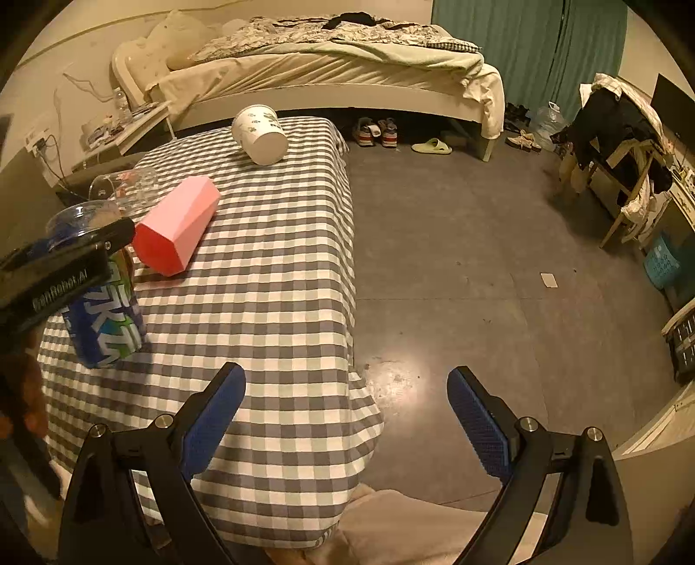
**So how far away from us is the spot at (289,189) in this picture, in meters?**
0.287

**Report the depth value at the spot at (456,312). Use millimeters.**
791

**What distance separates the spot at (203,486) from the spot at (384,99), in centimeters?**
147.6

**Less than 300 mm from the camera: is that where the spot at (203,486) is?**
yes

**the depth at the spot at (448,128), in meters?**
1.469

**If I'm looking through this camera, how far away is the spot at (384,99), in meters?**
1.077

